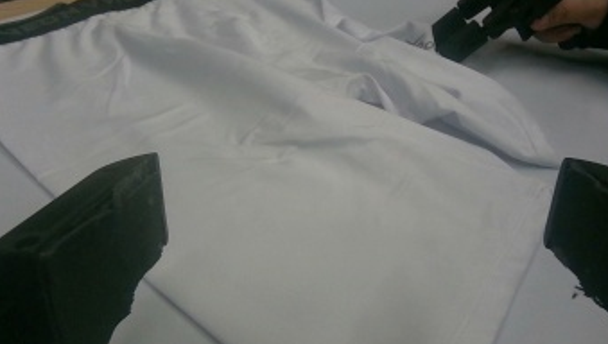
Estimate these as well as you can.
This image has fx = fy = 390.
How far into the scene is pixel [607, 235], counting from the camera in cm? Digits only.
6.9
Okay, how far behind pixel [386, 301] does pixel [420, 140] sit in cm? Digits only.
9.0
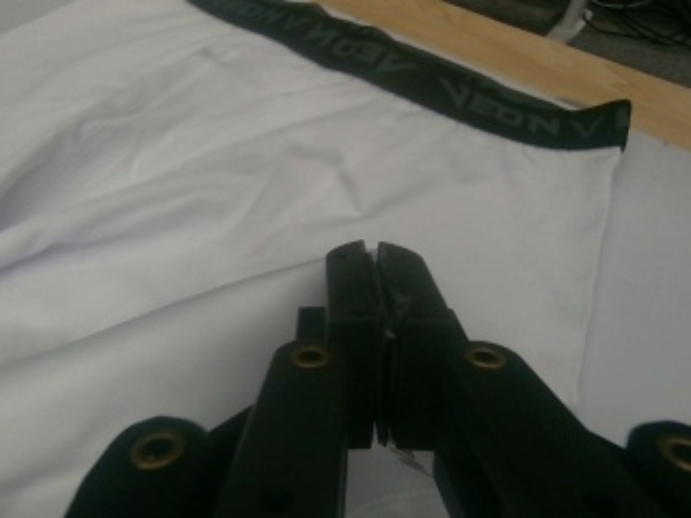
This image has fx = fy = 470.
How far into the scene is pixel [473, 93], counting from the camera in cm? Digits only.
26.2
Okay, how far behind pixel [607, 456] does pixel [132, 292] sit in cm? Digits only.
12.9
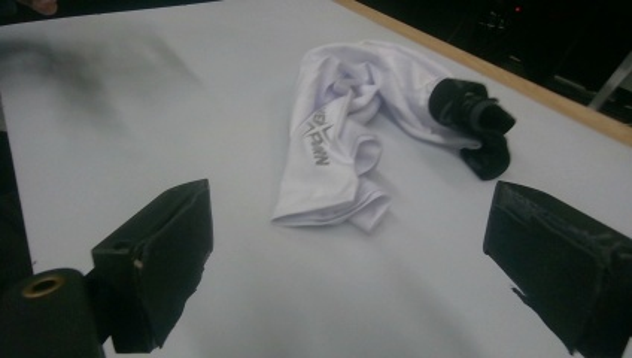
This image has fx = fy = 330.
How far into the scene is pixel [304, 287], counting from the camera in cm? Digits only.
19.9
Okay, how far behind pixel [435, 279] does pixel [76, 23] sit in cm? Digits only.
23.9
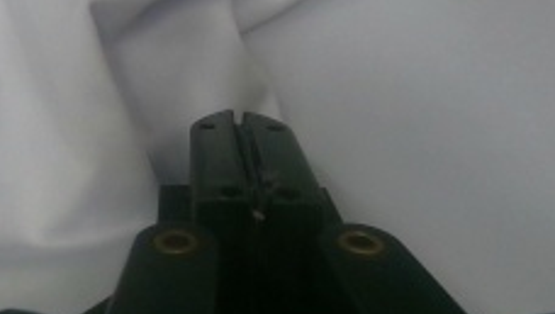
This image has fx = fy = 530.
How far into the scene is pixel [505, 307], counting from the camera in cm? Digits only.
11.2
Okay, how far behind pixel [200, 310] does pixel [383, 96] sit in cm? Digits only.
6.4
